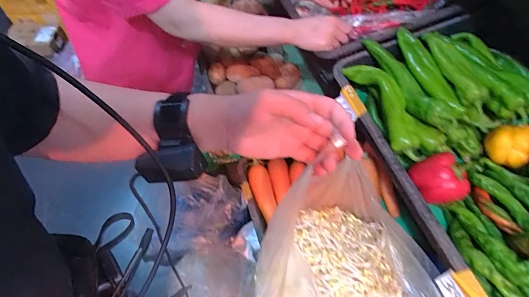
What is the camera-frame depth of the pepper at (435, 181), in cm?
51.1
